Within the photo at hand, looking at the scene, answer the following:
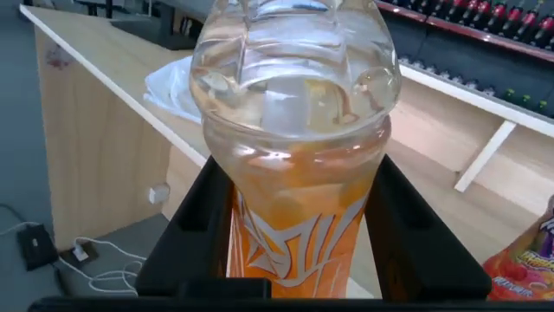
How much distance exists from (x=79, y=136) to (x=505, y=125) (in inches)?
48.93

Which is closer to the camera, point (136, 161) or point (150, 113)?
point (150, 113)

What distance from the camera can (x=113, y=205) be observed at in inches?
50.78

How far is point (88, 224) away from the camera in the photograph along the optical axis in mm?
1253

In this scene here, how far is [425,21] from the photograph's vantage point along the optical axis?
1.746 metres

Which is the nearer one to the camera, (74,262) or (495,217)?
(495,217)

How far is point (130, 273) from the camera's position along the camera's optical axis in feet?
3.996

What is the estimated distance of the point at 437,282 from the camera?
65mm

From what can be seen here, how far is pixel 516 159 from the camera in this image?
574mm

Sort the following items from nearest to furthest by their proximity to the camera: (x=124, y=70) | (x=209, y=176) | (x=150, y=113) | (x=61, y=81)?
1. (x=209, y=176)
2. (x=150, y=113)
3. (x=124, y=70)
4. (x=61, y=81)

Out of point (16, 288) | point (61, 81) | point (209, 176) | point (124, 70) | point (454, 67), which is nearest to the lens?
point (209, 176)

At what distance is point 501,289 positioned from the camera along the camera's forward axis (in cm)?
30.9

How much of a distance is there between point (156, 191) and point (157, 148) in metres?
0.239

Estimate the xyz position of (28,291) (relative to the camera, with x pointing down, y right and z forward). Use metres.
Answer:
(0.516, -0.945, 1.087)

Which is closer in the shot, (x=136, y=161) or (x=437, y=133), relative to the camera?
(x=437, y=133)

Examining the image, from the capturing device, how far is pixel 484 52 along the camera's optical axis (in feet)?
5.552

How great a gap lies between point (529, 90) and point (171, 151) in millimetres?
1997

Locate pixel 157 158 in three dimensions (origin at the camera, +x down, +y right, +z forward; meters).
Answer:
(0.007, -0.550, 1.327)

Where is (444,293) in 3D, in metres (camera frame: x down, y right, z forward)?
(0.031, 0.039, 0.065)

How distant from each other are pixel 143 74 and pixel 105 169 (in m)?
0.727

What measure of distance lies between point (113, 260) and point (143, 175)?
0.396 m

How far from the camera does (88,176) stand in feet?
3.721

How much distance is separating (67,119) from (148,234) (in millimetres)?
684
